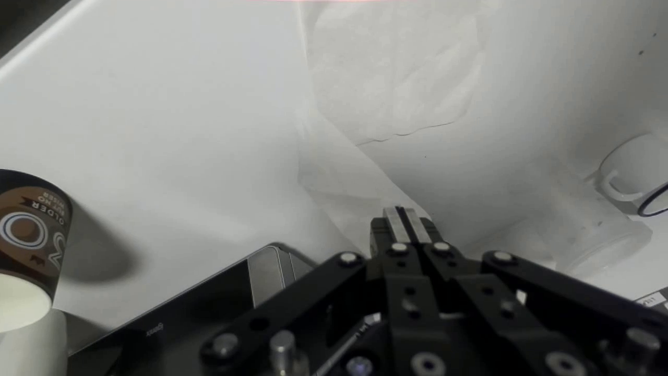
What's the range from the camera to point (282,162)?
Approximately 34.1 centimetres.

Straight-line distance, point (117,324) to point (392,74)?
Approximately 46.8 centimetres.

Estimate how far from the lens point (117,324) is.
Approximately 47.6 centimetres.

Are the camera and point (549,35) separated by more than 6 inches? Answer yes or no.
Yes.

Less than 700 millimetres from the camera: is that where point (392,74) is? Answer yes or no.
Yes.

